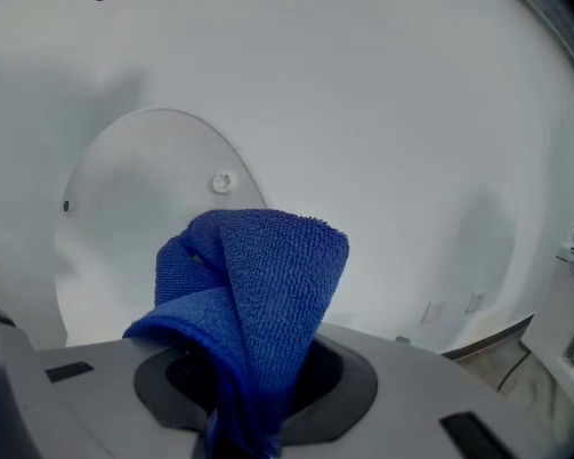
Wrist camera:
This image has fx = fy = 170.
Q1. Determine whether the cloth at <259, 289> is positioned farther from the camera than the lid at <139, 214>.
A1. no

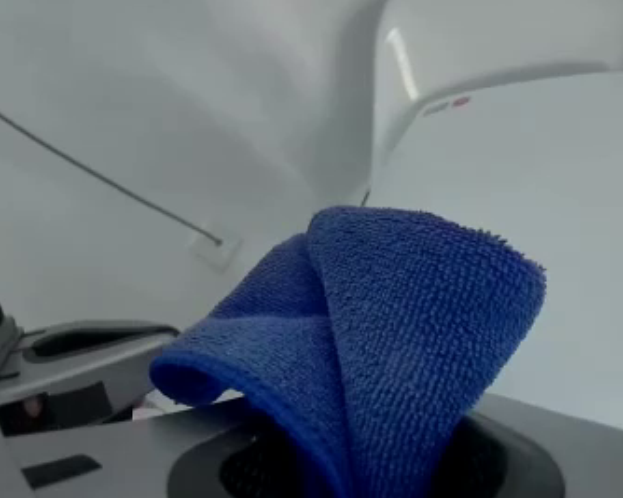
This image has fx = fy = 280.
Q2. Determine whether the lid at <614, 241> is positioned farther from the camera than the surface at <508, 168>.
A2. no

